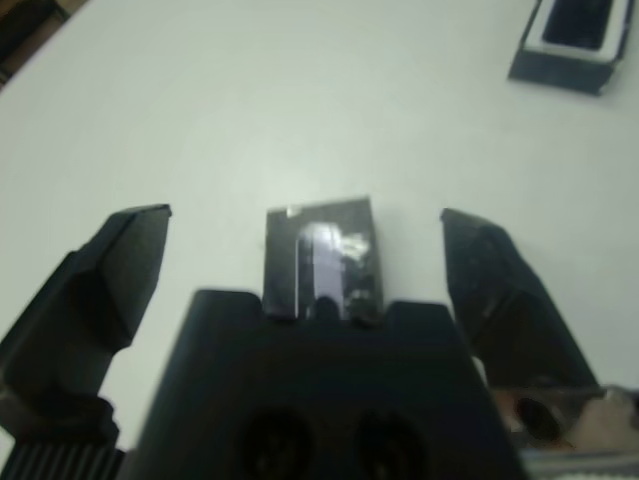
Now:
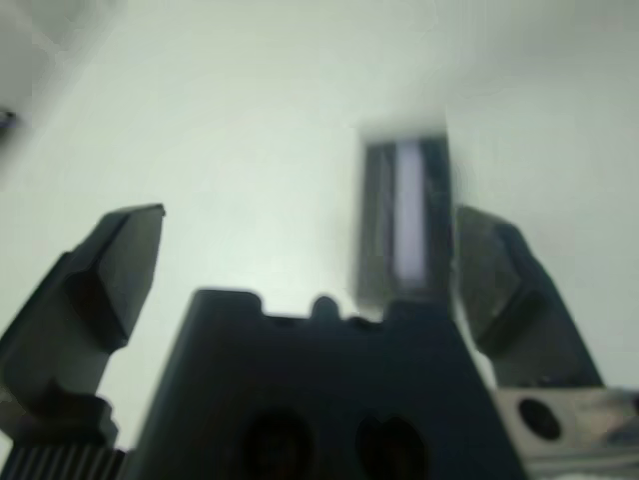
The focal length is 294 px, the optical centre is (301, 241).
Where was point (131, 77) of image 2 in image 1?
out of view
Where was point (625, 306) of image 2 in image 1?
out of view
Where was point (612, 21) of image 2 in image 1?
out of view
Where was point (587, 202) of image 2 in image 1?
out of view
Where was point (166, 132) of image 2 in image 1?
out of view
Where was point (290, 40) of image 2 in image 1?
out of view
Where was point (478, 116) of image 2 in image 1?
out of view
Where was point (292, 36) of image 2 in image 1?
out of view
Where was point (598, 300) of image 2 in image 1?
out of view
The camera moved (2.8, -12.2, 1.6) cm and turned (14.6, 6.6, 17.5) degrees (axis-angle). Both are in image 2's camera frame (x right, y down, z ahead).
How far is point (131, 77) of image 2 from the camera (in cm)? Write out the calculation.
Match in image 1: out of view, so can't triangulate
Depth by eye ≈ 49.8 cm
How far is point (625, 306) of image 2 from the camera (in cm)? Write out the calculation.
Match in image 1: out of view, so can't triangulate
Depth by eye ≈ 15.2 cm
